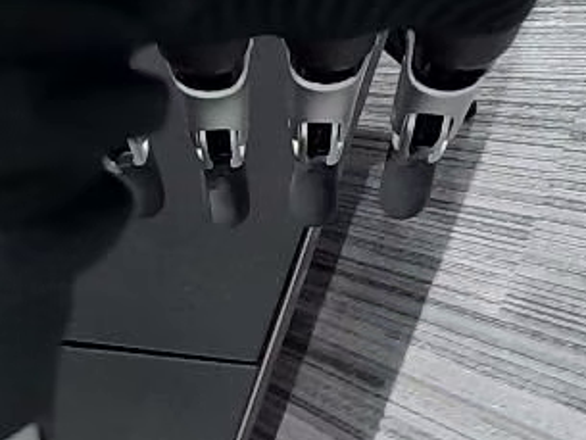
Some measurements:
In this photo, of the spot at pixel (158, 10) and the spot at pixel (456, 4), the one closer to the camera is the spot at pixel (158, 10).
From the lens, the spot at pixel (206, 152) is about 0.168 m away.
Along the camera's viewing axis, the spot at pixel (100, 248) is 0.074 m out.
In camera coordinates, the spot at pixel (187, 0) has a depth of 0.075 m.
